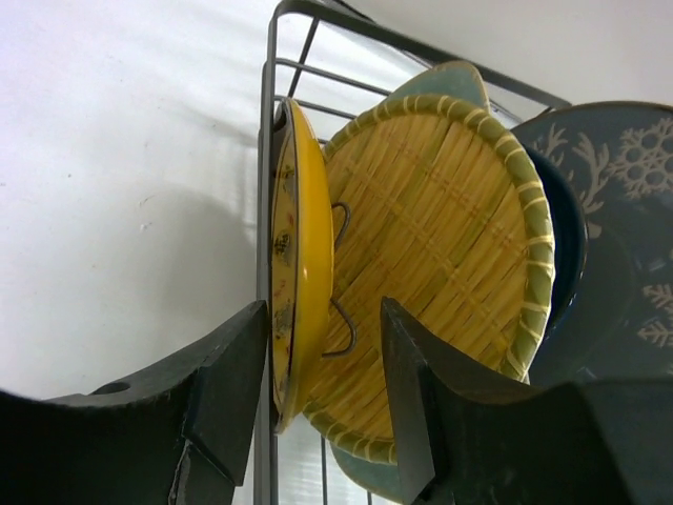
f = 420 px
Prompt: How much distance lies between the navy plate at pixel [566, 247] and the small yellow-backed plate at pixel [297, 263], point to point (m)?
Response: 0.132 m

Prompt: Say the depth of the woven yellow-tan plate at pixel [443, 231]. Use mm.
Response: 185 mm

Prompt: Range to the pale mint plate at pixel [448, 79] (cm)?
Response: 20.6 cm

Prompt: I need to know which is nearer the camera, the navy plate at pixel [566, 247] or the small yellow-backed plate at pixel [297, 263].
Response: The small yellow-backed plate

